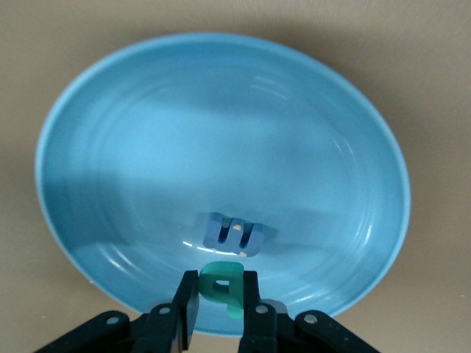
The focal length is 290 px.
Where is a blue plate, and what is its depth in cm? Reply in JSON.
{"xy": [148, 147], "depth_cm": 16.0}
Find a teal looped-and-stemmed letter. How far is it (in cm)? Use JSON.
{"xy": [221, 285], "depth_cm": 15.8}
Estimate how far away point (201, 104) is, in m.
0.144
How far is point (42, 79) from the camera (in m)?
0.150
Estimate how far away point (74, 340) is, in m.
0.097
